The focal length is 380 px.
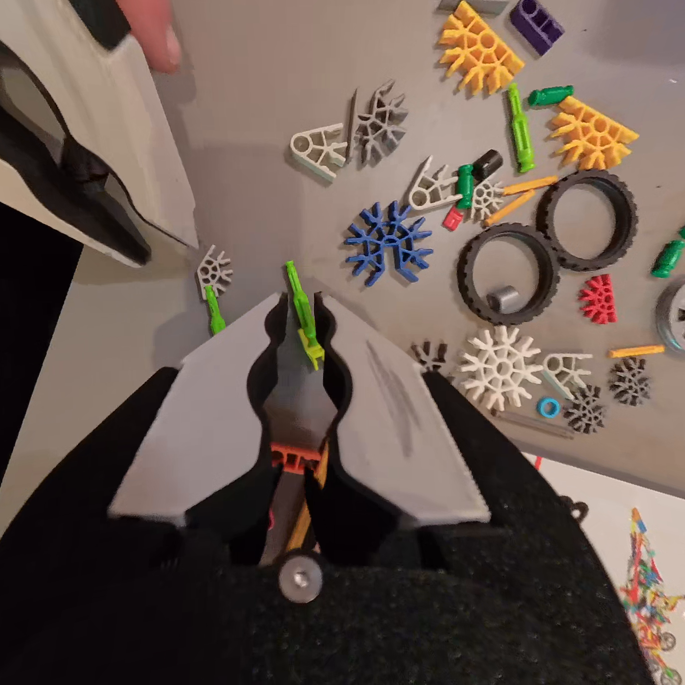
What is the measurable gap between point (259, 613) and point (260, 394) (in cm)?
6.1

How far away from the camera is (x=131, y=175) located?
103mm

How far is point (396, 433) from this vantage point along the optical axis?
8.0 centimetres

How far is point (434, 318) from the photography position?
0.175 metres

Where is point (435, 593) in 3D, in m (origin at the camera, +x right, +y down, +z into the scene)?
(0.012, 0.033, 0.052)

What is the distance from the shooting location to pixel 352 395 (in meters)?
0.089

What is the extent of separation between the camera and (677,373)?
20.1 cm

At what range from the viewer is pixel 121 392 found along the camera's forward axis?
5.93 inches

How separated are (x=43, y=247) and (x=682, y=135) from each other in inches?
11.71

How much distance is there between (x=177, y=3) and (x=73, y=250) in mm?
112

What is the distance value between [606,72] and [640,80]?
0.055ft

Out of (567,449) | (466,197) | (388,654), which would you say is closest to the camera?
(388,654)

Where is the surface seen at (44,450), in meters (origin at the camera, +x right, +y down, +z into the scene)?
(-0.125, 0.045, 0.146)

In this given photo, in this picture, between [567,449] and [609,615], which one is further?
[567,449]

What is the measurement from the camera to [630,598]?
0.195m

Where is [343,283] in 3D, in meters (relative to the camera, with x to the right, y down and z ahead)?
(-0.001, -0.026, 0.167)

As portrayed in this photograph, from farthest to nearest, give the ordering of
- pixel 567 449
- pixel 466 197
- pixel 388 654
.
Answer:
pixel 567 449 > pixel 466 197 > pixel 388 654

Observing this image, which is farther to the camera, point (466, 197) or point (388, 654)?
point (466, 197)

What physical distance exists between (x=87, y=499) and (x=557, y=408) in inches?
7.45

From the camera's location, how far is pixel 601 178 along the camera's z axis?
7.06 inches

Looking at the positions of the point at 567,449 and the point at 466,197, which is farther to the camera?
the point at 567,449

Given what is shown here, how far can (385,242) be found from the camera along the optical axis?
0.543ft

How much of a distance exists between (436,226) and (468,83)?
0.208ft
